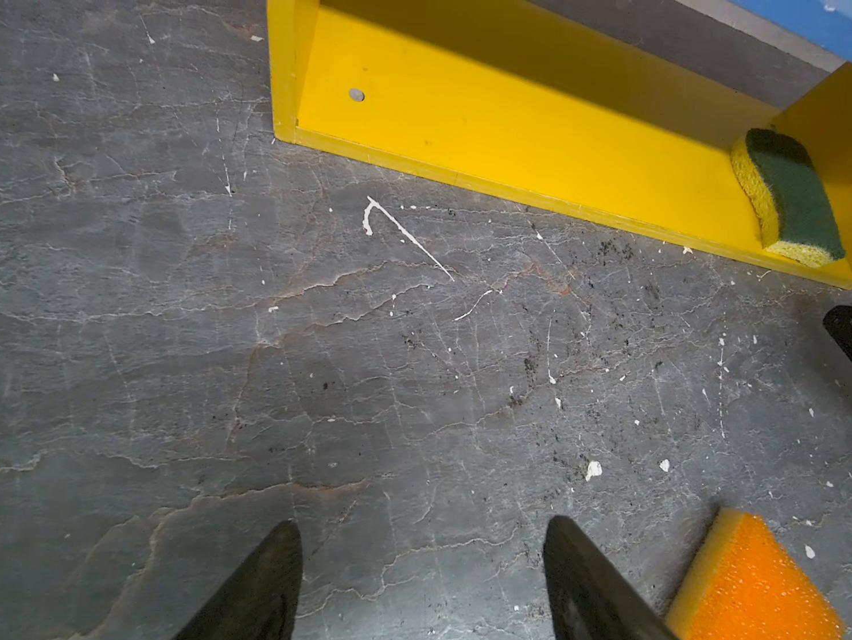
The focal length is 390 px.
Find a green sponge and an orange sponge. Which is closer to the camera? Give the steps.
Green sponge: at (771, 164), depth ~ 33.0 cm
Orange sponge: at (753, 616), depth ~ 19.1 cm
Comparison: 19.1 < 33.0
Closer: orange sponge
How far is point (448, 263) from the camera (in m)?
0.234
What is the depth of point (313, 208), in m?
0.219
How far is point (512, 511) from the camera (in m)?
0.194
